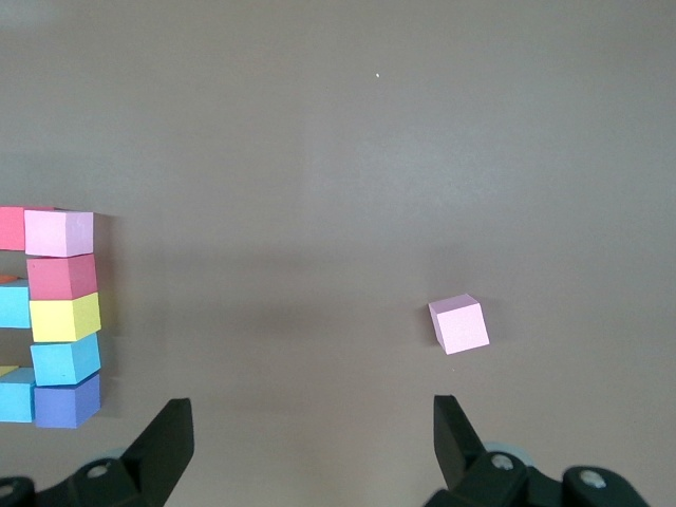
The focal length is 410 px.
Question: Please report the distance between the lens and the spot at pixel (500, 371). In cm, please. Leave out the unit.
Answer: 62.5

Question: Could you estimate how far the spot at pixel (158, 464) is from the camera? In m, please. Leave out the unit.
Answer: 0.126

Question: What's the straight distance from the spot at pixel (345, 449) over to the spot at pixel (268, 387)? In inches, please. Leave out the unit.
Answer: 6.2

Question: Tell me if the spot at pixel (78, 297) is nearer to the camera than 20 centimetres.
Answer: no

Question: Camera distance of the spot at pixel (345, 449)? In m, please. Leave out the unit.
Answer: 0.648

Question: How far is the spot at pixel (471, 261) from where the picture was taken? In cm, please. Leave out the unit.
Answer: 60.7

